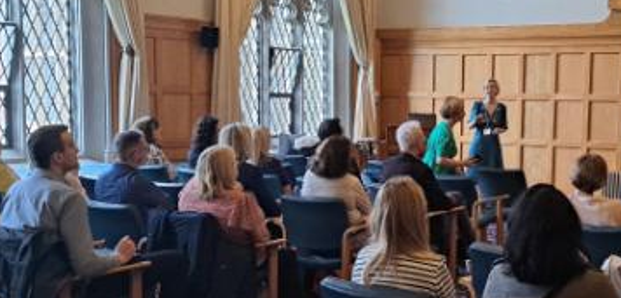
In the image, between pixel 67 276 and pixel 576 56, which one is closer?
pixel 67 276

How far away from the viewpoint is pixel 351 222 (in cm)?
526

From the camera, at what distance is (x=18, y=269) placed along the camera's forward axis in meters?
3.88

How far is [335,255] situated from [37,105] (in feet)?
14.1

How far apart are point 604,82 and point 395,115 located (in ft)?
10.0

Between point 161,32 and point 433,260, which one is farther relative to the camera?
point 161,32

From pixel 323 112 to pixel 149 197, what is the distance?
22.8 ft

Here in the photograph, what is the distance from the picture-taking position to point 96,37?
9040 mm

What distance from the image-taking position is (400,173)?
5.72 metres

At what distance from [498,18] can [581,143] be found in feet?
6.42

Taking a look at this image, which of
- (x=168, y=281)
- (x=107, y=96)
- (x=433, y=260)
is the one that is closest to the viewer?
(x=433, y=260)

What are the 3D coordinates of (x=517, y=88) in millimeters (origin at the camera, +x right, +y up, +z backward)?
(2588, 770, -11017)

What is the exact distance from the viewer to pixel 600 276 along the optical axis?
2.61 meters

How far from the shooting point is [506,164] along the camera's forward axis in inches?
437

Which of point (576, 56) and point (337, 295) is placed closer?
point (337, 295)

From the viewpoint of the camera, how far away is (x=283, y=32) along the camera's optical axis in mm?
11228

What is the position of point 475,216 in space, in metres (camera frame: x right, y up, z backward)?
(1.27, -0.53, -6.80)

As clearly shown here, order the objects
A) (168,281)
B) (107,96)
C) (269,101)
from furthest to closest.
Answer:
1. (269,101)
2. (107,96)
3. (168,281)

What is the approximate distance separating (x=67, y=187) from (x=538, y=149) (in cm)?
790

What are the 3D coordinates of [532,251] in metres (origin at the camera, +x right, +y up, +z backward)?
(0.66, -0.31, -2.60)

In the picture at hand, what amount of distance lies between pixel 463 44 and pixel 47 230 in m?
8.37

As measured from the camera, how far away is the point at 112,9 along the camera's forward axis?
29.1 feet

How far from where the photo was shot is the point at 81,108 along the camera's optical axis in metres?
9.04
